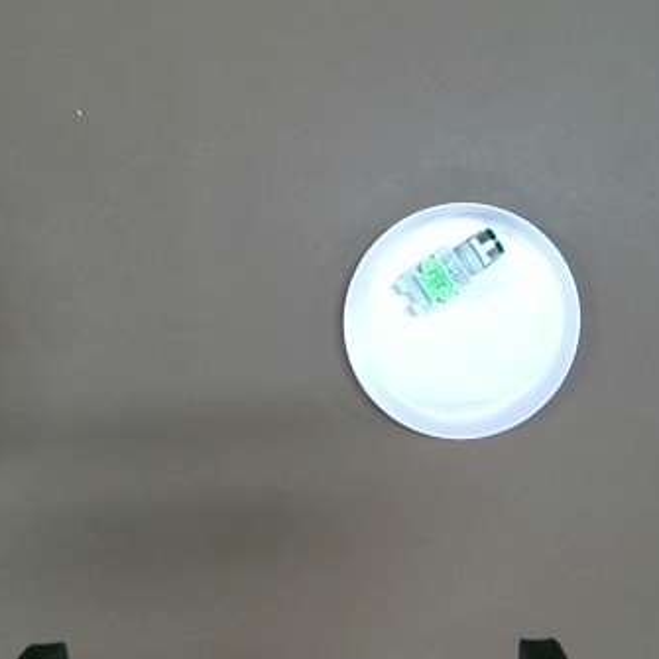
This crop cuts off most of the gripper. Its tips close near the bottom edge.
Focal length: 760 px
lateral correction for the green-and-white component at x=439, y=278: right
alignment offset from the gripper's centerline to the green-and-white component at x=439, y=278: right: 8.7 cm, up: 8.7 cm
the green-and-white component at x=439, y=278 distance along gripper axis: 42.7 cm
